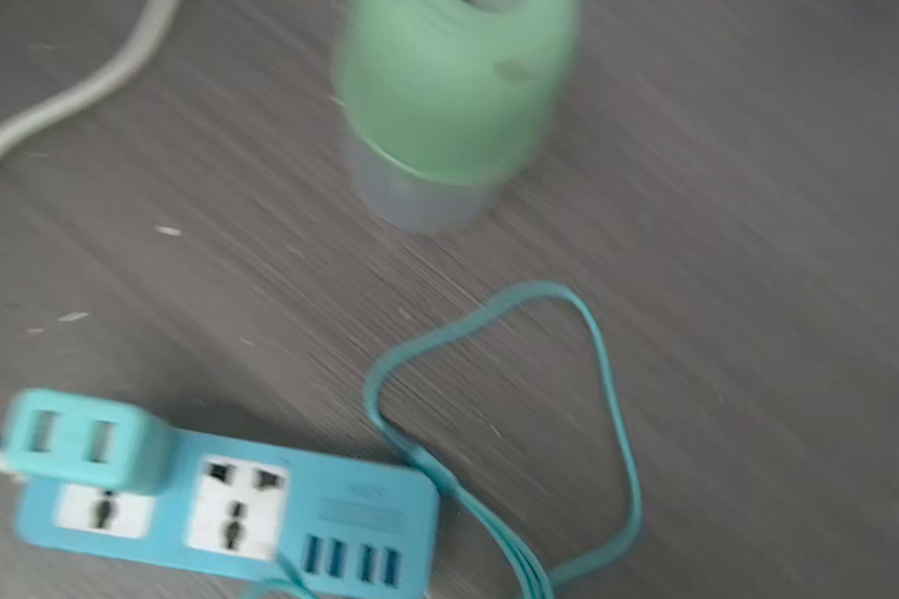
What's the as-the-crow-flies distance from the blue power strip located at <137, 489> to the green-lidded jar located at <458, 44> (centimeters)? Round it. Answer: approx 17 cm
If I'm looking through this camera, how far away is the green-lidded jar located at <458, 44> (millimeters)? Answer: 190 mm or so.
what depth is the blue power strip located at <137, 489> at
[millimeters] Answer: Around 196 mm.
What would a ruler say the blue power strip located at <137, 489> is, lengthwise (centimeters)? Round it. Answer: 15 cm, roughly.
